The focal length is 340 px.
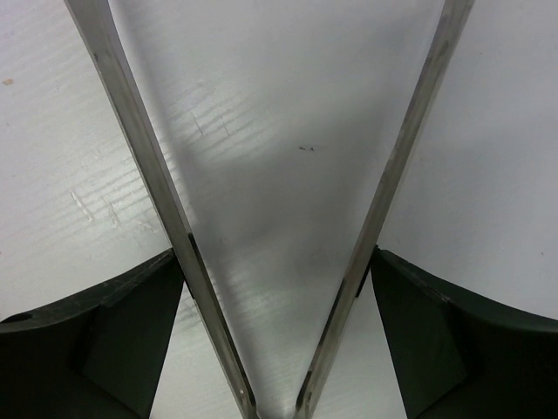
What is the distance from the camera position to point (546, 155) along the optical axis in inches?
5.61

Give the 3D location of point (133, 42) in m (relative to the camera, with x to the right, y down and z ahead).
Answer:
(-0.054, -0.063, 0.130)

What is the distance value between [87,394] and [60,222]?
9.4 centimetres

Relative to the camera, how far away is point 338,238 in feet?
0.496

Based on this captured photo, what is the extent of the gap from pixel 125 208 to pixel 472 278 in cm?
15.9

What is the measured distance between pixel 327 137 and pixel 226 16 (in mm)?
60

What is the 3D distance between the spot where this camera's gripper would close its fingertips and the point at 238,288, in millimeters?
25

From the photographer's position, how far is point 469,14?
0.422 ft

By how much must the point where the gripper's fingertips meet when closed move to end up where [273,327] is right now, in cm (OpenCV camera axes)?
(-0.1, 3.6, 1.3)

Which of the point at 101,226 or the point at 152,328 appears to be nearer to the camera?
the point at 152,328

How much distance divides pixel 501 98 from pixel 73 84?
6.71 inches

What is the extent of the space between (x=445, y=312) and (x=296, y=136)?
86mm

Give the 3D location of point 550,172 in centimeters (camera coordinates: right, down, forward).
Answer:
(11.7, -1.5, 14.4)

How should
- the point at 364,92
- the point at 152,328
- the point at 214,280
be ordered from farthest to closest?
1. the point at 214,280
2. the point at 364,92
3. the point at 152,328

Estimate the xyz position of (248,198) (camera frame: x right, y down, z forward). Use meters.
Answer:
(-0.012, -0.004, 0.146)

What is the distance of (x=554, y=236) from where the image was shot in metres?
0.152

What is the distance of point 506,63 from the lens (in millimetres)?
133

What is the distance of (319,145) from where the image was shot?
0.462 ft

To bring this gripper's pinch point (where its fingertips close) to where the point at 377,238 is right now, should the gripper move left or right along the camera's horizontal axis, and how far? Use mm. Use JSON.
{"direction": "right", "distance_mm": 44}

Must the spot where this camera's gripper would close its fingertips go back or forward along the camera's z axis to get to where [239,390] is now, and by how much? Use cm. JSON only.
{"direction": "forward", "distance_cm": 2.2}

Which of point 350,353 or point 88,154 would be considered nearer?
point 88,154

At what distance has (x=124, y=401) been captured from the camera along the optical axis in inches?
3.72

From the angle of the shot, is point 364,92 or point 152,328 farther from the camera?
point 364,92

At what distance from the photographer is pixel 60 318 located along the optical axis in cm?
7.4

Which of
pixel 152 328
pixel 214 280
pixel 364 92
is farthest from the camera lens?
pixel 214 280

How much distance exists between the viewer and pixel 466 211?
0.487ft

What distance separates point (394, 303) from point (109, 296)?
9.1 cm
